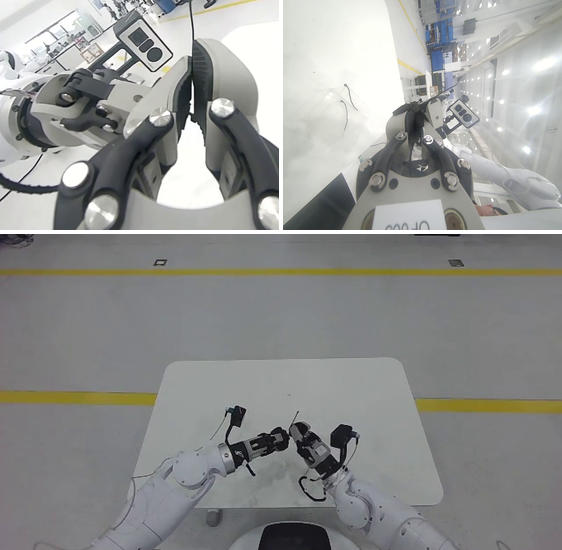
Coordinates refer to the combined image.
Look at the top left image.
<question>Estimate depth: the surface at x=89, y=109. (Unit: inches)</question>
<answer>Approximately 8.3 in.</answer>
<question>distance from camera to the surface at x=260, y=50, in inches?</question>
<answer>Approximately 20.2 in.</answer>
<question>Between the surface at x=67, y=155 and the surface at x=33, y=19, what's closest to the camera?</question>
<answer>The surface at x=67, y=155.</answer>
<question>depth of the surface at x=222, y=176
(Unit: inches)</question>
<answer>Approximately 3.7 in.</answer>
